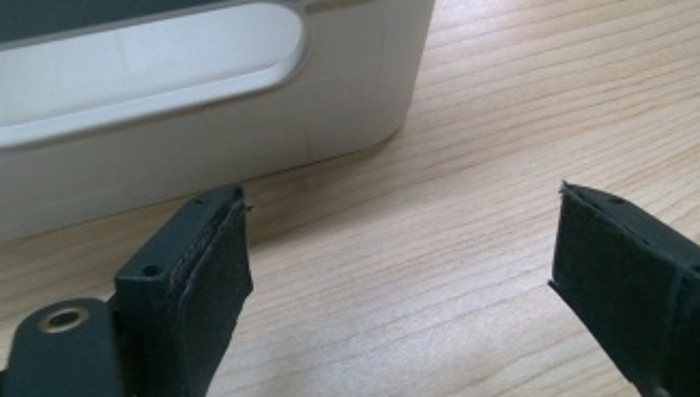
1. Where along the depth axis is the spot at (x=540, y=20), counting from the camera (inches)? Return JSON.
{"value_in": 8.6}
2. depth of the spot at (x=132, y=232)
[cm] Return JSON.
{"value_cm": 15.8}
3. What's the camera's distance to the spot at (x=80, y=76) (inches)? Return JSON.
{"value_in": 7.8}
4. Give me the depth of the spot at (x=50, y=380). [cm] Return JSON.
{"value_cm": 5.3}
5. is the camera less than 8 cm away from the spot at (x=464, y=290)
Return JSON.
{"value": false}
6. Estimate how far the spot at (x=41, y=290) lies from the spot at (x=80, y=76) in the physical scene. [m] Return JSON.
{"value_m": 0.099}
